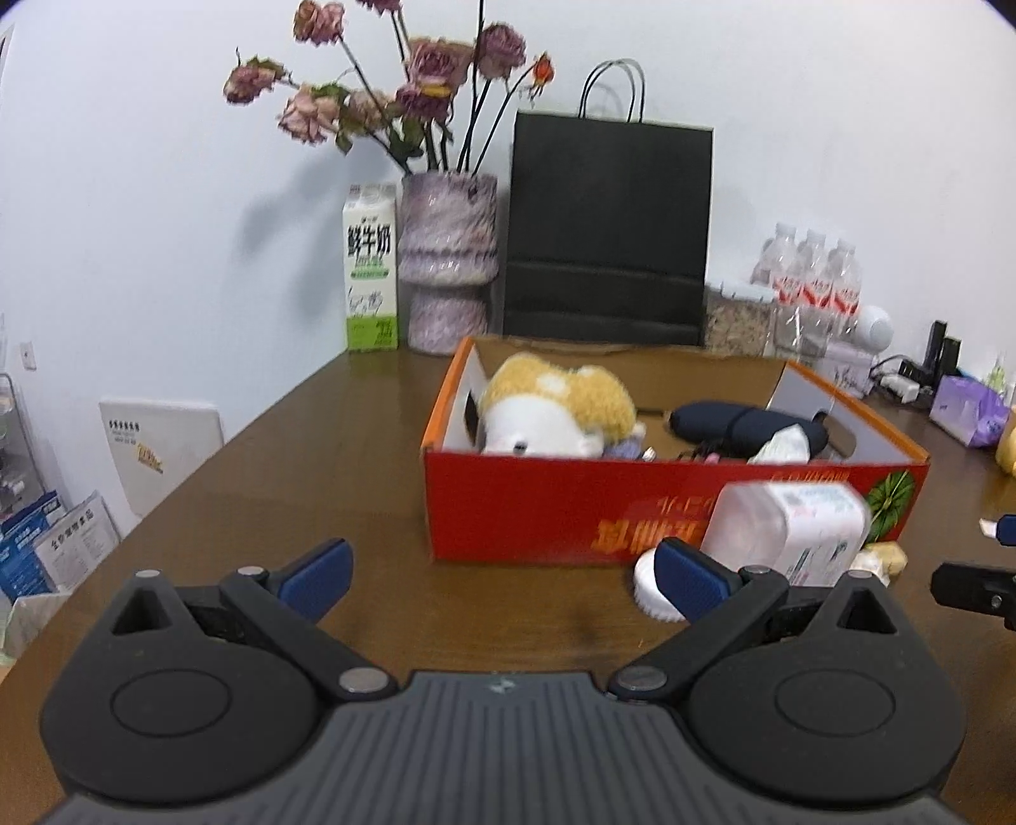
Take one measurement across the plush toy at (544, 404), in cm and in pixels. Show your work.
True span ~ 10.6 cm
Edge pixels: (479, 403), (634, 407)
Apparent span = sqrt((634 - 479)**2 + (407 - 403)**2) = 155 px
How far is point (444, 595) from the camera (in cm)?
23.5
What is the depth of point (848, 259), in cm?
58.3
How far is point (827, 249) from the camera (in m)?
0.605
